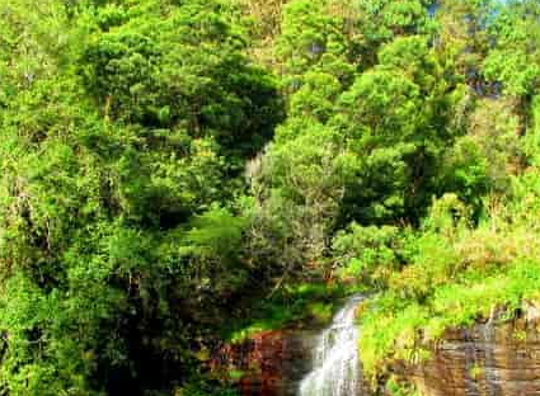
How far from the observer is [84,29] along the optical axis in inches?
1011

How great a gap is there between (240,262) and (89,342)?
8.23m

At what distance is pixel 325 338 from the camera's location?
74.7 feet

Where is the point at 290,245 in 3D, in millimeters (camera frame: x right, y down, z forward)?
(717, 1672, 26965)

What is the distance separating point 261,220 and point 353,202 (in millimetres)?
4514

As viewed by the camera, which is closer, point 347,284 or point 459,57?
point 347,284

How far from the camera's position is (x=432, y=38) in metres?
44.5

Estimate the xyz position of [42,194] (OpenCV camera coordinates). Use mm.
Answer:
(-5537, -64, 19187)

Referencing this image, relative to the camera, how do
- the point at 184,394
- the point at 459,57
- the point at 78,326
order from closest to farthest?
the point at 78,326 → the point at 184,394 → the point at 459,57

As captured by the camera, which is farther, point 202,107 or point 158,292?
point 202,107

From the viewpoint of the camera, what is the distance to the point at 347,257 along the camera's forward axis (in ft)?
89.1

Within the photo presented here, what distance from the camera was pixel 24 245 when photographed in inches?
747

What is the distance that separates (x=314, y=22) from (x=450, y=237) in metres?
13.4

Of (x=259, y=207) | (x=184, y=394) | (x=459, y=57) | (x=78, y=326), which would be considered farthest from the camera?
(x=459, y=57)

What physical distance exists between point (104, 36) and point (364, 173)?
34.9ft

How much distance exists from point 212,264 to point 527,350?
31.3 feet

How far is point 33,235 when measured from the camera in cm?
1943

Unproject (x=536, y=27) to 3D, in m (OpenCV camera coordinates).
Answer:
(17.51, -11.20, 50.43)

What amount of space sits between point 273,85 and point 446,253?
13655 mm

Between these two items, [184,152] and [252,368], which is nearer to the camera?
[252,368]

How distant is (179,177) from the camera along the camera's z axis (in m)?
26.0

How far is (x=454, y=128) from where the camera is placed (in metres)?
36.8

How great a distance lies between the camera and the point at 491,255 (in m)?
23.6
